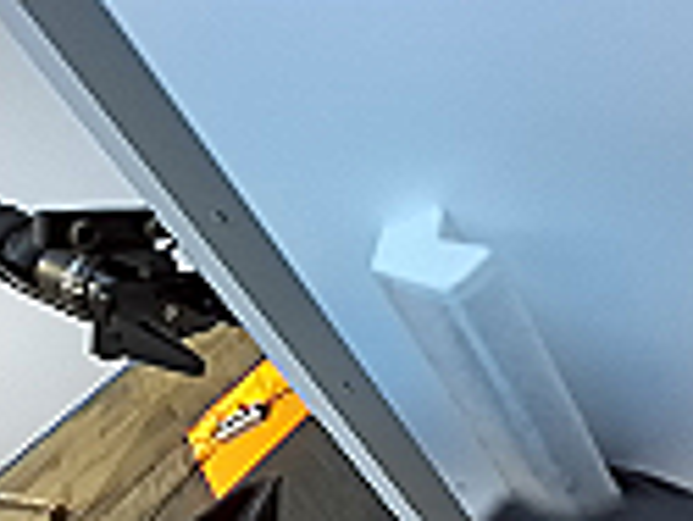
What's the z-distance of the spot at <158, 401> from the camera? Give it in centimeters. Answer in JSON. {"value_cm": 263.9}
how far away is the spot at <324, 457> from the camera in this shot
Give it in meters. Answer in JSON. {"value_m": 1.654}
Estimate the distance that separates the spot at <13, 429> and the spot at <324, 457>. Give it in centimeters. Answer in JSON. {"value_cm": 138.1}
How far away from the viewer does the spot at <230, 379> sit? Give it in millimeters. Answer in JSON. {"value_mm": 2419}
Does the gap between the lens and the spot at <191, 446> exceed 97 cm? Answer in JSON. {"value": true}
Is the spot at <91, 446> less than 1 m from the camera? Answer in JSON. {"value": false}
